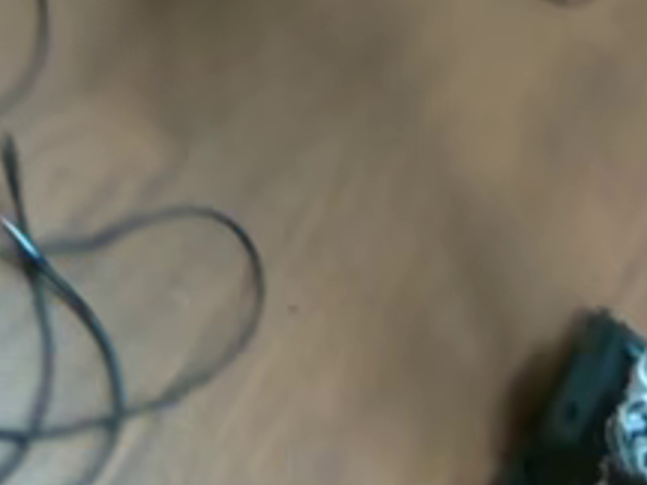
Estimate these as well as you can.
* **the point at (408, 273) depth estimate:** 69.9 cm
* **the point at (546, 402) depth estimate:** 70.1 cm
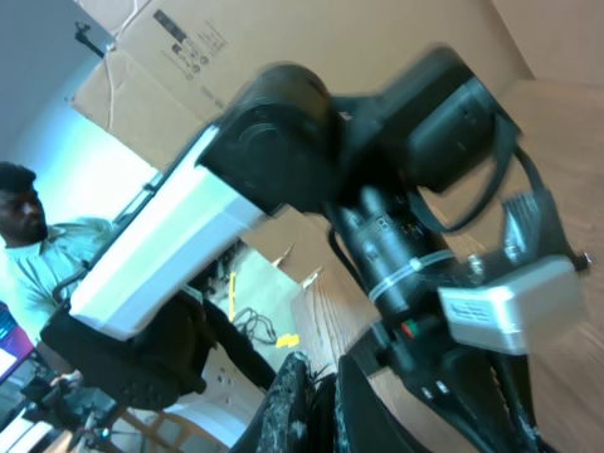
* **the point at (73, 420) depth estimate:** 148.7 cm
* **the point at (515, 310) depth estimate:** 14.8 cm
